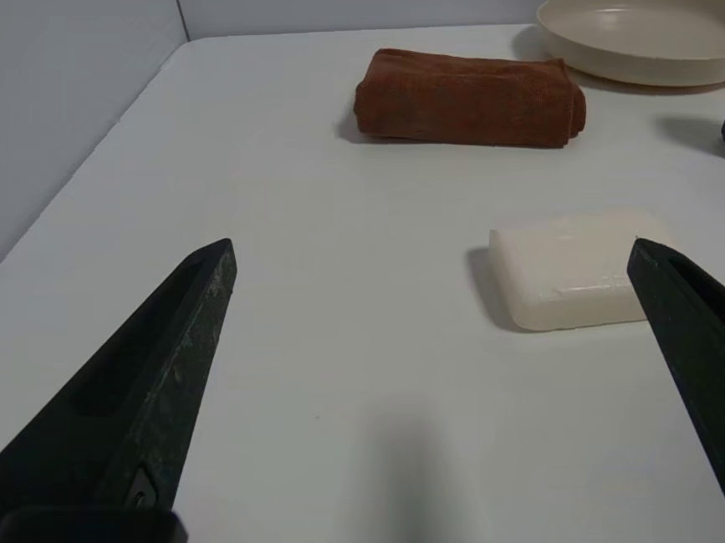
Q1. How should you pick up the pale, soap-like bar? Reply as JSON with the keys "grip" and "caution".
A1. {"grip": "close the jaws evenly on two opposite sides", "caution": "its smooth surface may be slippery, so hold it firmly without denting it"}

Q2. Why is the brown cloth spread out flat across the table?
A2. It isn't spread out flat; the brown cloth is rolled or folded into a compact bundle.

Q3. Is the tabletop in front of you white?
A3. Yes, the tabletop is white.

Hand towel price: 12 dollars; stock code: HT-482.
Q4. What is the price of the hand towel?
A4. 12 dollars

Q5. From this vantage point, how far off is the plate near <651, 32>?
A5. 50.9 centimeters

